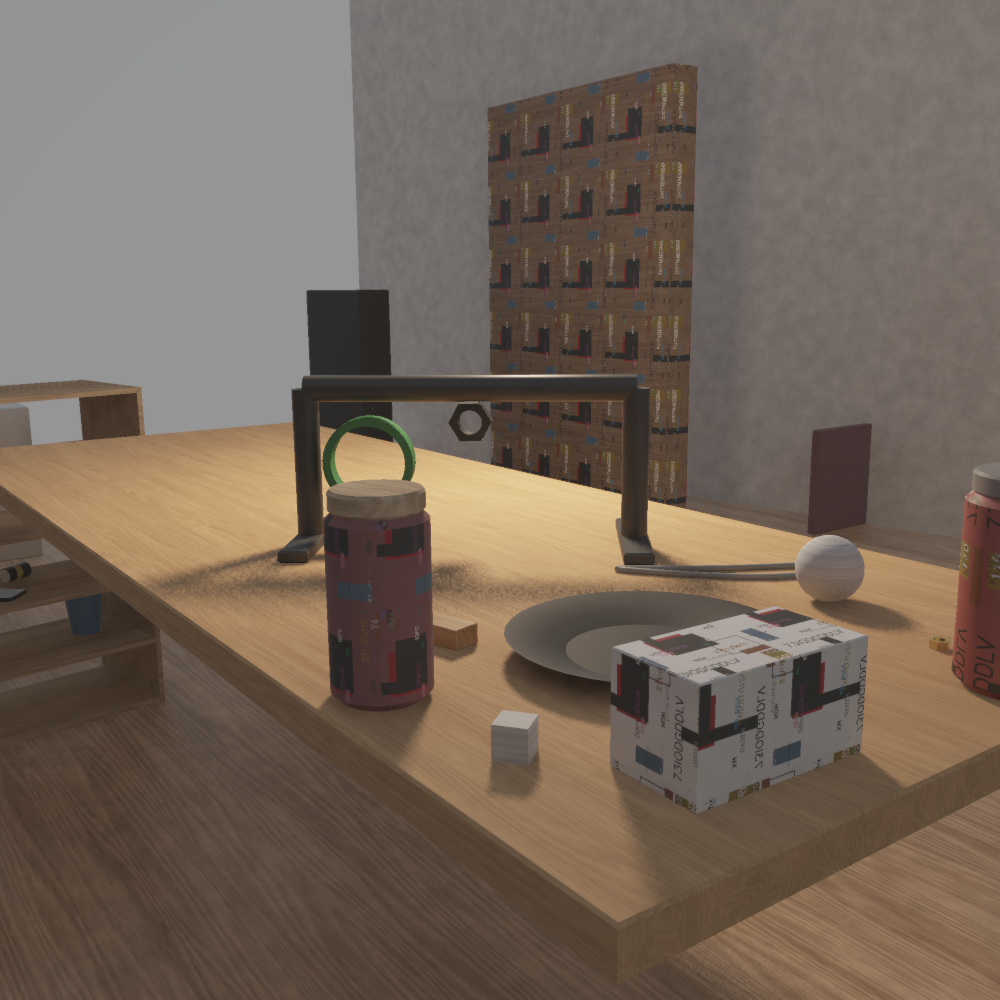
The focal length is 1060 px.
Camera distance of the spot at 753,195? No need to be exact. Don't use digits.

Four thousand two hundred twenty-six millimetres

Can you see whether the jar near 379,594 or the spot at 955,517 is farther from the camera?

The spot at 955,517

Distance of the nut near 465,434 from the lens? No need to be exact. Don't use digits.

One thousand eighty-six millimetres

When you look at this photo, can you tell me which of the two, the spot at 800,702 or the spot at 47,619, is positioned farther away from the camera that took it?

The spot at 47,619

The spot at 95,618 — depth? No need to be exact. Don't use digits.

Two thousand three hundred ninety-six millimetres

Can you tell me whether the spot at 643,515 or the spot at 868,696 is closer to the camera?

The spot at 868,696

